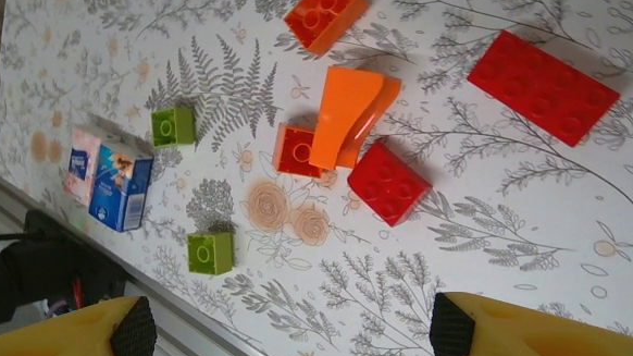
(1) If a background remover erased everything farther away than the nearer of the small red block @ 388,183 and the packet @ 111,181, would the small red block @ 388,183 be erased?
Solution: No.
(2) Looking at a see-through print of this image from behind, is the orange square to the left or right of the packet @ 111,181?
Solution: Left.
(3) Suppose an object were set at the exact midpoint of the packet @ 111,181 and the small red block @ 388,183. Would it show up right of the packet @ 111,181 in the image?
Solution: Yes.
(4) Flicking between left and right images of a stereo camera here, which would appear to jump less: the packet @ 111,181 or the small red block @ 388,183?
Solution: The packet.
